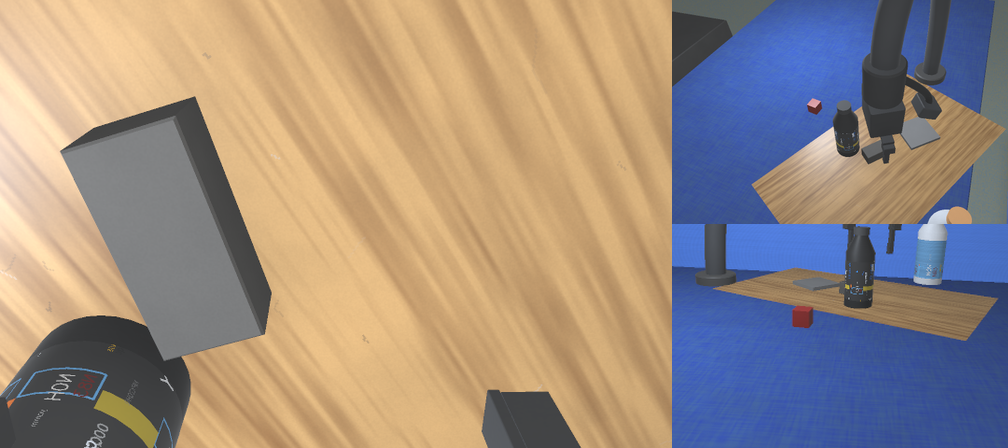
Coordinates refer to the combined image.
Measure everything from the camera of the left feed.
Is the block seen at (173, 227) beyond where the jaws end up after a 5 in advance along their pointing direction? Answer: No.
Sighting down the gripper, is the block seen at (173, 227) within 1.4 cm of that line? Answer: No.
